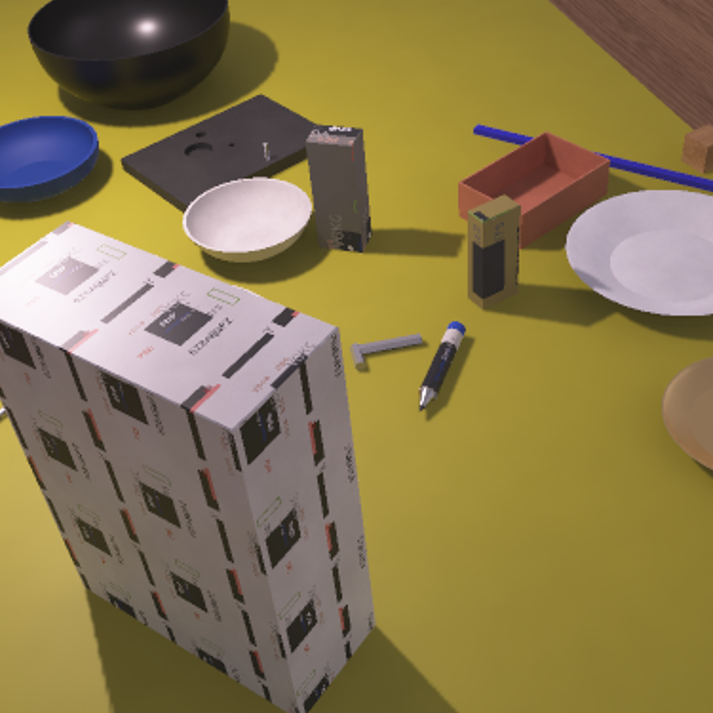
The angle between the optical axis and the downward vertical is 48°.
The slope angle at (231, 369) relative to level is 0°.
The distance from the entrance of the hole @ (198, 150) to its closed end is 0.7 cm.
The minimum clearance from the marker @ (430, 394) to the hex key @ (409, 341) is 1.7 cm.
